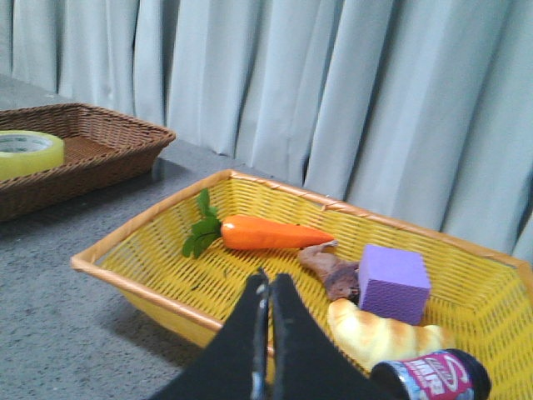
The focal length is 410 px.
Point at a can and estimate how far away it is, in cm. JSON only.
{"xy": [433, 377], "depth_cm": 30.1}
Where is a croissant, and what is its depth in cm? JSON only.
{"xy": [380, 334], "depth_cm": 35.2}
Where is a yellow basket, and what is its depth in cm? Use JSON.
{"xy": [149, 217], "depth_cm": 42.4}
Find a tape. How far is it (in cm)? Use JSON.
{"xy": [26, 152], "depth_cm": 51.3}
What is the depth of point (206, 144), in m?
0.842
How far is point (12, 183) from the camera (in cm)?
43.6
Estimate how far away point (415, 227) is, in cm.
49.2
